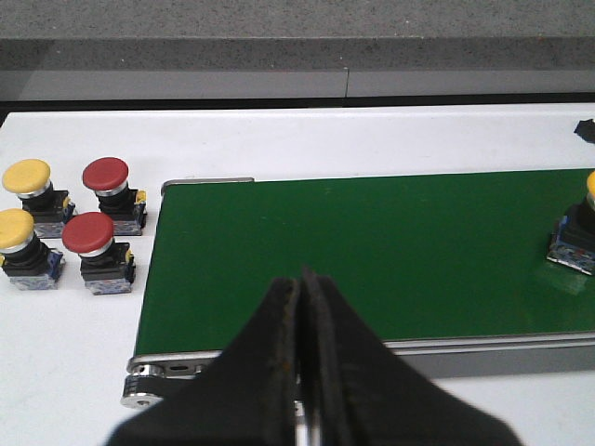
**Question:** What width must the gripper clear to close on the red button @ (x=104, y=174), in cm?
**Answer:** About 3.7 cm across.

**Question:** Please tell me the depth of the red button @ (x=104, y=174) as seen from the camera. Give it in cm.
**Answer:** About 39.0 cm.

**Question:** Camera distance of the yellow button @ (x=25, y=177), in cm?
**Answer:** 38.7 cm, roughly.

